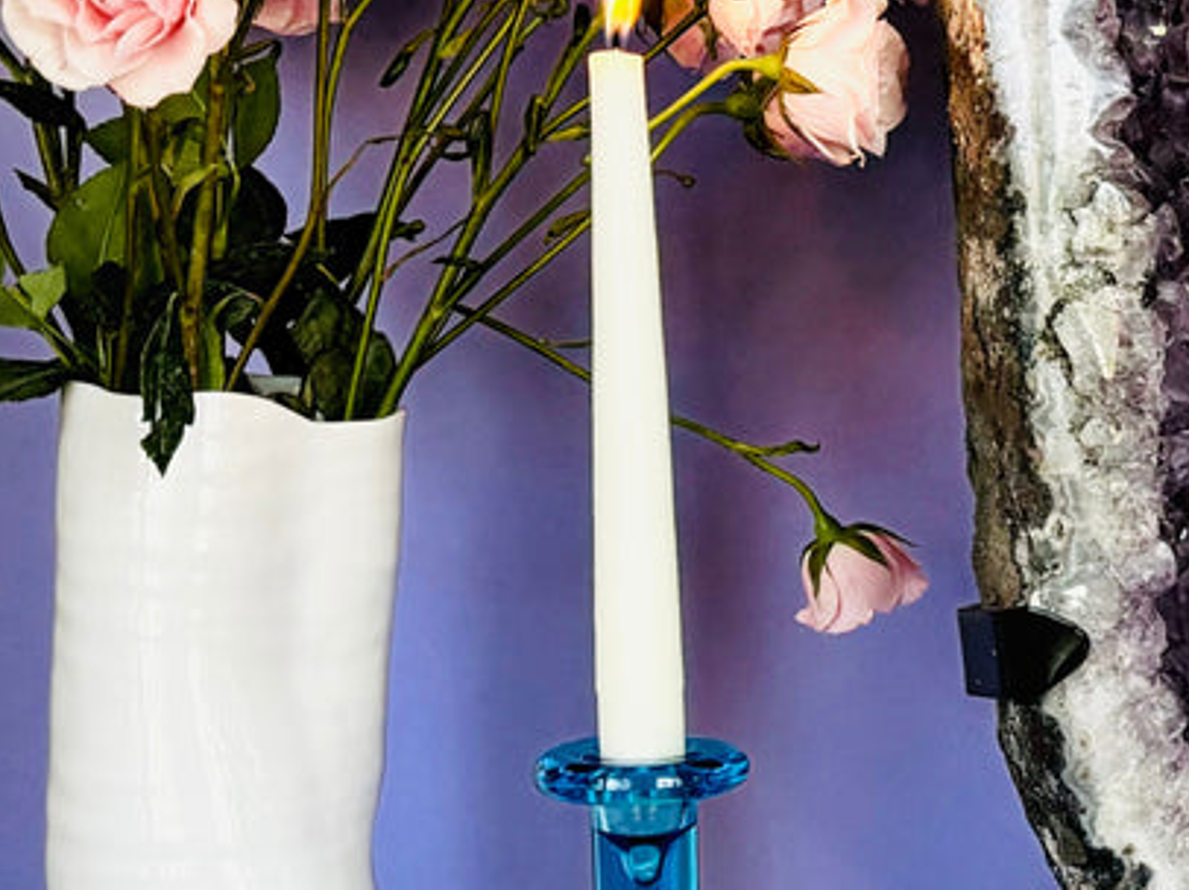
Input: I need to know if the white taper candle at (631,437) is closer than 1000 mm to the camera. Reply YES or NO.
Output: YES
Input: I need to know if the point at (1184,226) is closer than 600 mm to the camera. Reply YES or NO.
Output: NO
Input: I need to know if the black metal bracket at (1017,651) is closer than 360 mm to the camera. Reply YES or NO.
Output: NO
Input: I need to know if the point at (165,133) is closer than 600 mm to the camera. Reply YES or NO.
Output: NO
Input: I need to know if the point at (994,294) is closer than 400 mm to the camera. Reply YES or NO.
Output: NO
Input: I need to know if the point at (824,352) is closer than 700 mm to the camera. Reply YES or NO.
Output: NO
